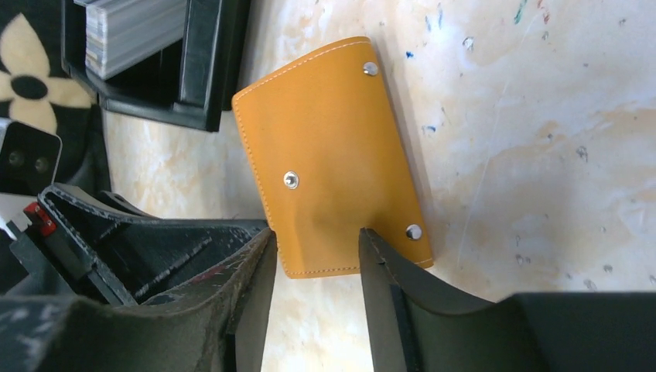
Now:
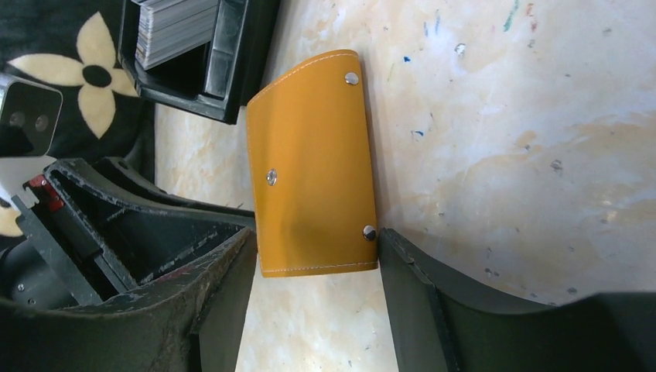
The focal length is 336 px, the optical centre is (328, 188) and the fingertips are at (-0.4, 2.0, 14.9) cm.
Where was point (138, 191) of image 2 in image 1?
[118, 207]
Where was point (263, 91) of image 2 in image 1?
[252, 87]
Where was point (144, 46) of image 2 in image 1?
[98, 52]
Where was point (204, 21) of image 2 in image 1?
[166, 21]
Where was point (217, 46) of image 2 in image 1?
[190, 49]
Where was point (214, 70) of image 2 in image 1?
[189, 75]
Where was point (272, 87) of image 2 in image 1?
[267, 82]
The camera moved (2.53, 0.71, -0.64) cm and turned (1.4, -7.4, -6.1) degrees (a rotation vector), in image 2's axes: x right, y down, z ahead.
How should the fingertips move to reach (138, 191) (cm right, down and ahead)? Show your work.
Same point in image 1: (118, 207)
Lens distortion: small
With the camera's turn undone = (118, 207) rotated by (-1.4, 7.4, 6.1) degrees = (173, 195)
Shift in x = 173 - 138 = 35 px
Pixels from centre = 173 - 328 = -155 px
Depth = (focal length * move right - pixels from centre * move ahead) / shift = (336 * 2.53 - (-155) * (-0.64)) / 35 = (850.08 - 99.2) / 35 = 750.88 / 35 = 21.5 cm
Right of the camera = (x - centre x) * depth / focal length = (138 - 328) * 21.5 / 336 = -12.2 cm
Down from the camera = (y - centre y) * depth / focal length = (191 - 188) * 21.5 / 336 = 0.2 cm
Offset = (right, down, depth) - fingertips = (-12.2, 0.2, 21.5) - (-0.4, 2.0, 14.9) = (-11.8, -1.8, 6.6) cm
Between the fingers? no
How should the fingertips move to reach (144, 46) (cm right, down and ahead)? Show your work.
Same point in image 1: (98, 52)
Lens distortion: small
With the camera's turn undone = (98, 52) rotated by (-1.4, 7.4, 6.1) degrees = (172, 51)
Shift in x = 172 - 144 = 28 px
Pixels from centre = 172 - 328 = -156 px
Depth = (focal length * move right - pixels from centre * move ahead) / shift = (336 * 2.53 - (-156) * (-0.64)) / 28 = (850.08 - 99.84) / 28 = 750.24 / 28 = 26.8 cm
Right of the camera ~ -14.9 cm
Down from the camera ~ -11.5 cm
Offset = (right, down, depth) - fingertips = (-14.9, -11.5, 26.8) - (-0.4, 2.0, 14.9) = (-14.5, -13.5, 11.9) cm
Between the fingers? no
